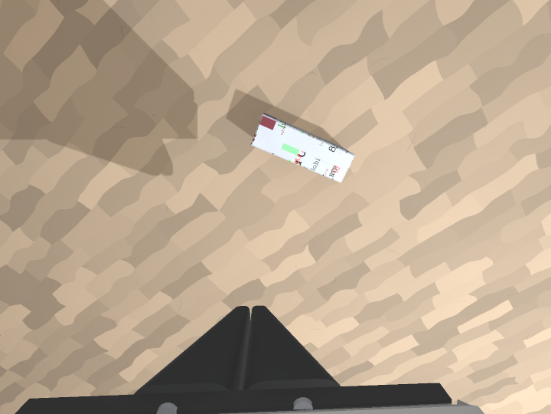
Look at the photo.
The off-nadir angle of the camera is 21°.
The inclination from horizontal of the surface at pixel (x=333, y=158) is 0°.
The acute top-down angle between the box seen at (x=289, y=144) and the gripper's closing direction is 24°.
